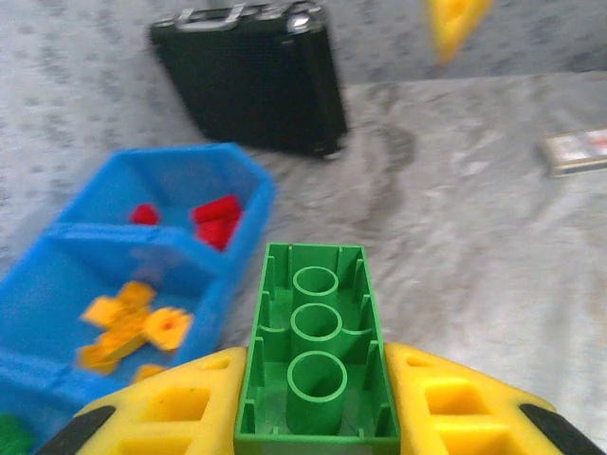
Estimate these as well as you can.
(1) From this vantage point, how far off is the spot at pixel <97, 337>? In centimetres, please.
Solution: 46.0 cm
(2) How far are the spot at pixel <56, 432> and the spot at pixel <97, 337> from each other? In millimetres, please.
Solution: 474 mm
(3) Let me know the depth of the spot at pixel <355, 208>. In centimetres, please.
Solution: 49.7 cm
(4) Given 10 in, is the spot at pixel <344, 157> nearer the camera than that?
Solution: nope
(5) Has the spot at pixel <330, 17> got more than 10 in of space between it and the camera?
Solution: yep
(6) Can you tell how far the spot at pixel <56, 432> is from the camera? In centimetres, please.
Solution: 5.6 cm
